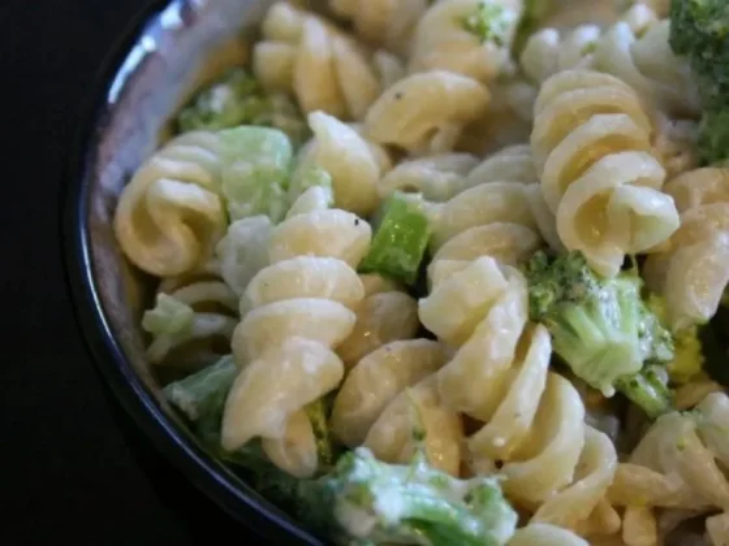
Judging by the image, how wide do you think the broccoli stem @ (398, 239) is? In millimetres, please. No need to be exact. Tell me briefly.

Roughly 7 mm.

How long would the spiral pasta piece @ (516, 395) be if I held it up to a ruler? In millimetres, please. No need to be exact. Tell me briefly.

Looks like 39 mm.

Distance between the spiral pasta piece @ (516, 395) and the rotini pasta @ (294, 332) please
In millimetres, please. No need to be exact. Tell me briefly.

approx 31 mm

